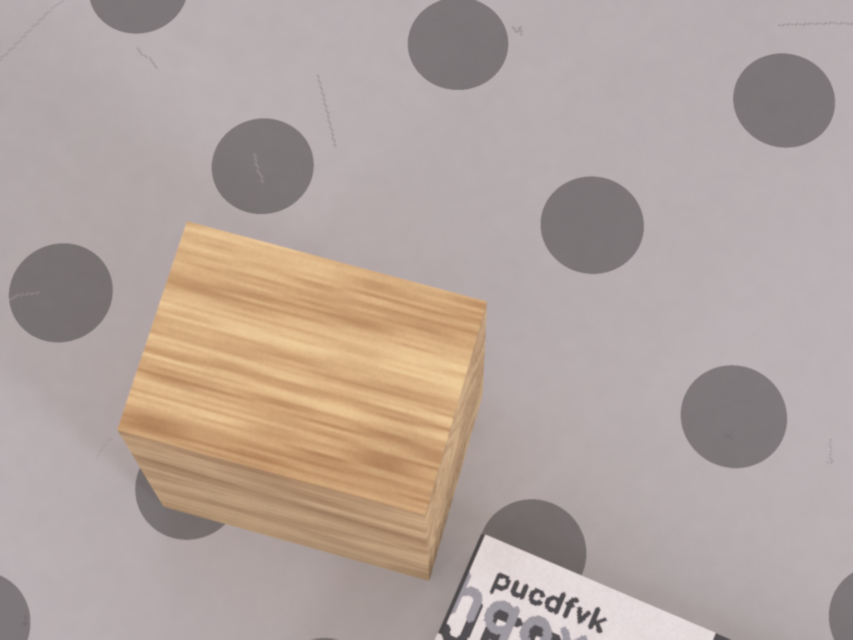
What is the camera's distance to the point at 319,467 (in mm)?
419

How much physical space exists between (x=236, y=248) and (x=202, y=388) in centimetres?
2.9

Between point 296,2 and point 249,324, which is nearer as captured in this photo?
point 249,324

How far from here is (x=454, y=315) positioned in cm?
42.7

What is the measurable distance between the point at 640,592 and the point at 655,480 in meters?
0.025

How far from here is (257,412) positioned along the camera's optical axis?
1.384ft

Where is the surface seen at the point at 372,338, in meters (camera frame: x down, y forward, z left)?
(0.004, 0.426, 0.010)

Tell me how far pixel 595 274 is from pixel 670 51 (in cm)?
5.9

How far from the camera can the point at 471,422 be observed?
1.575 ft

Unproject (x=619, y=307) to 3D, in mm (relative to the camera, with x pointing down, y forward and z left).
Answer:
(-3, 501, -44)

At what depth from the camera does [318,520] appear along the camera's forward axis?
1.481 feet

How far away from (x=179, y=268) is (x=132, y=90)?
3.94 inches

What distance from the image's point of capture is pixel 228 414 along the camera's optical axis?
0.422 metres

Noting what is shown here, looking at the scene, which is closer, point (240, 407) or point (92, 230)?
point (240, 407)

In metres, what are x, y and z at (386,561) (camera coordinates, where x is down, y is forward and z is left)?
(0.052, 0.474, 0.009)

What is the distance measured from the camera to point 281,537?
484 millimetres

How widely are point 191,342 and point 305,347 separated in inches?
0.88

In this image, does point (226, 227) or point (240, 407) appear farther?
point (226, 227)

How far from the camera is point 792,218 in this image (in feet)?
1.662

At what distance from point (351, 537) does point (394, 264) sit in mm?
74

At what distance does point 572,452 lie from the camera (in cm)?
49.1
